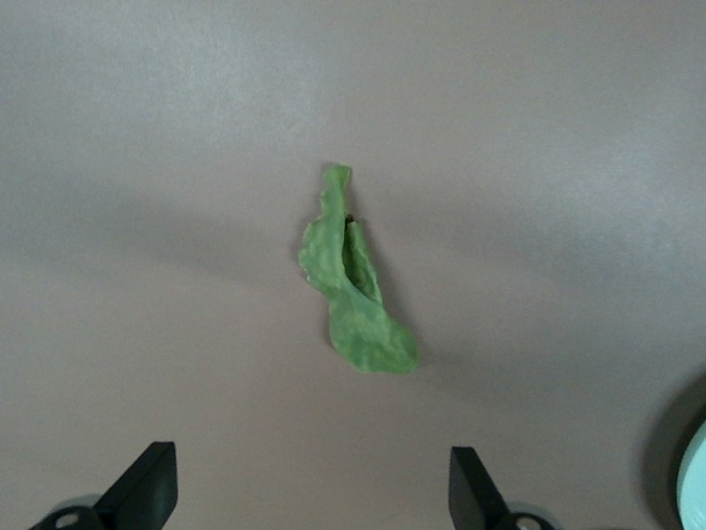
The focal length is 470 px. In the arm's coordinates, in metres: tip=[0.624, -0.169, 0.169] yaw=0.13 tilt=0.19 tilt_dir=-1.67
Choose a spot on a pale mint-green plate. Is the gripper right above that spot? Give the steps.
Pale mint-green plate: pixel (700, 480)
Where the gripper would land: (337, 325)
Error right in the image ~ 0.266 m
Error up in the image ~ -0.125 m
Image right, in the arm's axes = (cos(yaw), sin(yaw)) = (cos(0.13), sin(0.13)) = (0.992, 0.130)
Image up, in the arm's axes = (-sin(yaw), cos(yaw)) = (-0.130, 0.992)
Move = error right * image right + error up * image up = 0.266 * (0.992, 0.130) + (-0.125) * (-0.130, 0.992) = (0.280, -0.089) m
Target = tip + move = (0.624, -0.169) + (0.280, -0.089) = (0.904, -0.258) m
Distance to move = sqrt(0.280**2 + (-0.089)**2) = 0.294 m
Lined up (within 0.02 m)? 0.294 >= 0.02, so no
